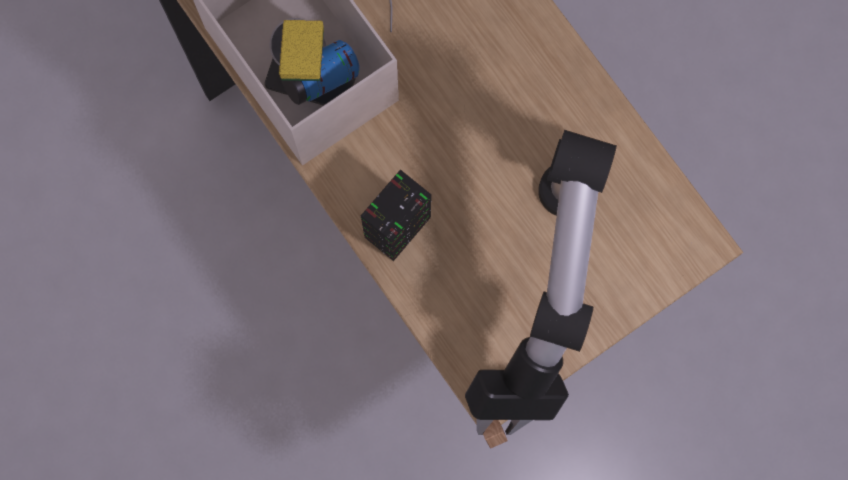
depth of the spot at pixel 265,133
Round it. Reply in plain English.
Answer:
The z-distance from the camera to the spot at pixel 265,133 is 3.5 m.
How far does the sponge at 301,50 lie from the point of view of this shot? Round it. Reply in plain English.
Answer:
The camera sees the sponge at 301,50 at a depth of 2.4 m.
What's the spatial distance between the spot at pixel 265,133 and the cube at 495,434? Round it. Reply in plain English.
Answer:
The Euclidean distance from the spot at pixel 265,133 to the cube at 495,434 measures 1.4 m.
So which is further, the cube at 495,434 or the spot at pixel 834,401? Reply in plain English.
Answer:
Depth comparison of the cube at 495,434 and the spot at pixel 834,401: the farther is the spot at pixel 834,401.
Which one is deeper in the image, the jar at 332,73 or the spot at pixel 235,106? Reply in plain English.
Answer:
Given the spot at pixel 235,106 and the jar at 332,73, the farther one from the lens is the spot at pixel 235,106.
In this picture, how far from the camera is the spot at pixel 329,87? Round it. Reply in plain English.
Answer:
The estimated depth of the spot at pixel 329,87 from the camera is 2.4 m.
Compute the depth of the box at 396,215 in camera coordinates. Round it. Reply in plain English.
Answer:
The distance between the camera and the box at 396,215 comes out to 2.3 m.
